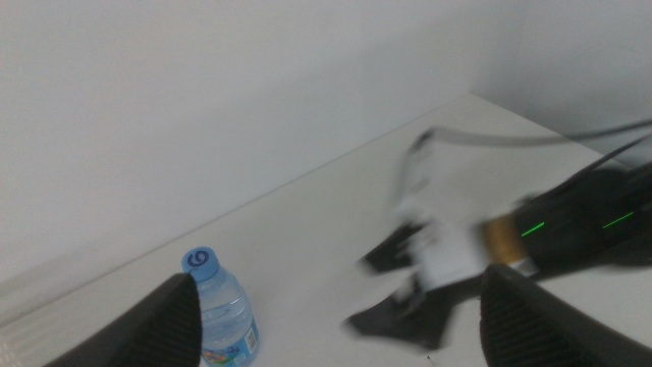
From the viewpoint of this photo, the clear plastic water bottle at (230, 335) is 18.4 inches away.
